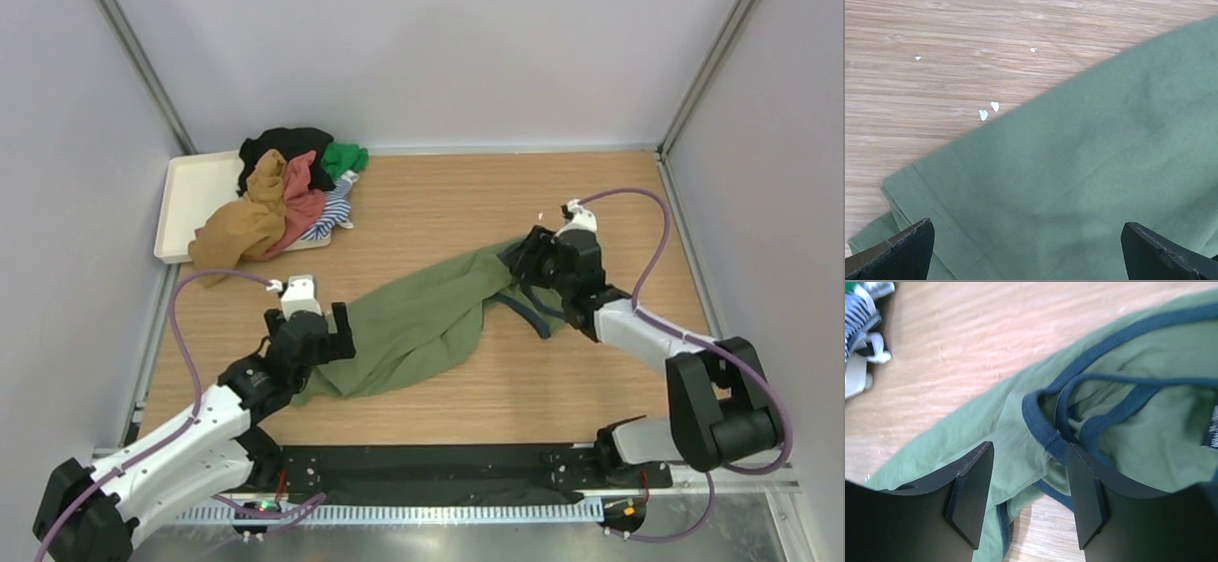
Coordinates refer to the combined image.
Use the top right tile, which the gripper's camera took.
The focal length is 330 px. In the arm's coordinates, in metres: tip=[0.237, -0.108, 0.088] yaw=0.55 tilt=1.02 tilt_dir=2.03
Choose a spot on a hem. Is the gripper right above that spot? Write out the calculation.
Hem: pixel (988, 271)
Where the gripper would land: (1015, 230)
Error right in the image ~ -0.018 m
Error up in the image ~ -0.027 m
Image right, in the arm's axes = (cos(yaw), sin(yaw)) = (cos(0.55), sin(0.55)) = (0.853, 0.523)
Image up, in the arm's axes = (-sin(yaw), cos(yaw)) = (-0.523, 0.853)
Move = error right * image right + error up * image up = -0.018 * (0.853, 0.523) + (-0.027) * (-0.523, 0.853) = (-0.001, -0.032) m
Target = tip + move = (0.237, -0.108) + (-0.001, -0.032) = (0.236, -0.140) m
Distance to move = sqrt((-0.001)**2 + (-0.032)**2) = 0.032 m
Lined up (within 0.02 m)? 0.032 >= 0.02, so no
